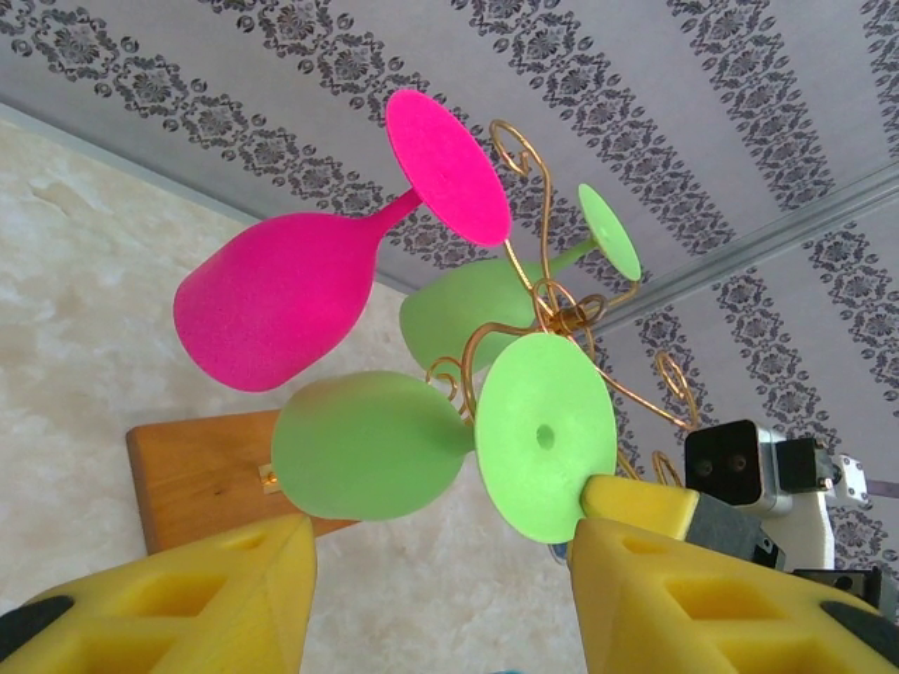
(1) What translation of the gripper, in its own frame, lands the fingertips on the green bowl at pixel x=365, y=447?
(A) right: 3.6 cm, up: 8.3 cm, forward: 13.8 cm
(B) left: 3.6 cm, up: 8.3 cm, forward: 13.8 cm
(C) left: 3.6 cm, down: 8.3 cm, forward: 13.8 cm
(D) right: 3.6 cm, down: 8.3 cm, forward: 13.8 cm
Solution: C
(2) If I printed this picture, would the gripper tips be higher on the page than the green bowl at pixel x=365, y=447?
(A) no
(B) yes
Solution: A
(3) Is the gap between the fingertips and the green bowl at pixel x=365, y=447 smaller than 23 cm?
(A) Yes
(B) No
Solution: A
